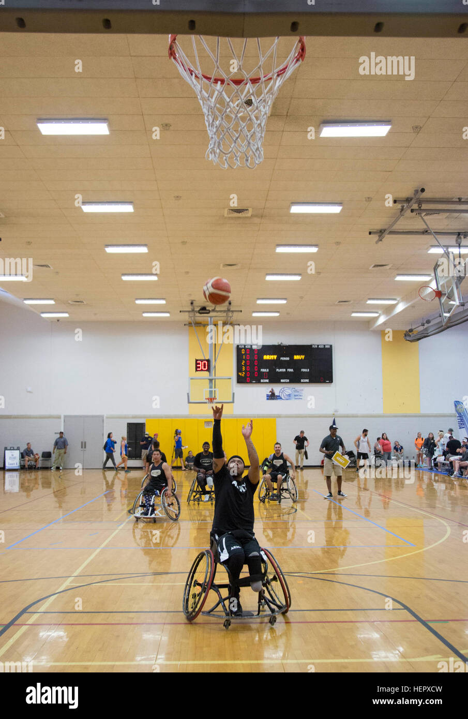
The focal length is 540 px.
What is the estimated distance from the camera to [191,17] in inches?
114

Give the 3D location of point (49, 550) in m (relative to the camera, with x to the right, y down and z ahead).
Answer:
(-2.61, 2.70, 7.62)

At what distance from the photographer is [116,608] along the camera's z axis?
5.07 metres

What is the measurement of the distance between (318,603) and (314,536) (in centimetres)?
327

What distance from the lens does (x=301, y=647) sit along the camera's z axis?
407cm

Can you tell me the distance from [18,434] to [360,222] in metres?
15.7

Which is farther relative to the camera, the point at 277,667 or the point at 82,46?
the point at 82,46

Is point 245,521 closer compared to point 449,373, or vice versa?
point 245,521

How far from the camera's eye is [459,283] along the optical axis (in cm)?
1116

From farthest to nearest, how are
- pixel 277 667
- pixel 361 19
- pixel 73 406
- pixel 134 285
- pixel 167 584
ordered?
pixel 73 406 > pixel 134 285 > pixel 167 584 > pixel 277 667 > pixel 361 19

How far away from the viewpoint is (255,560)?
15.1ft

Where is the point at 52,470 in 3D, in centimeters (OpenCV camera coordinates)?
(-681, 416, 2020)

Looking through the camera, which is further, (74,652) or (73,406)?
(73,406)

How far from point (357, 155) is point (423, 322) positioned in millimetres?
13133

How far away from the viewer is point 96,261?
42.8 feet

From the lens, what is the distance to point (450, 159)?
26.1 ft

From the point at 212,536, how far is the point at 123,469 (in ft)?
52.6

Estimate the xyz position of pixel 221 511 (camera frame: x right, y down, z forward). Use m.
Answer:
(-0.11, 1.39, 4.92)

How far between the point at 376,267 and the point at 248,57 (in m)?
8.59

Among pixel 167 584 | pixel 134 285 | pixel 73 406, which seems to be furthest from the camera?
pixel 73 406

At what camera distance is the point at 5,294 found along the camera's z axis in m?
19.2

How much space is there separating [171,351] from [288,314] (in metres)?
4.80

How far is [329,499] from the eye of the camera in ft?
40.9
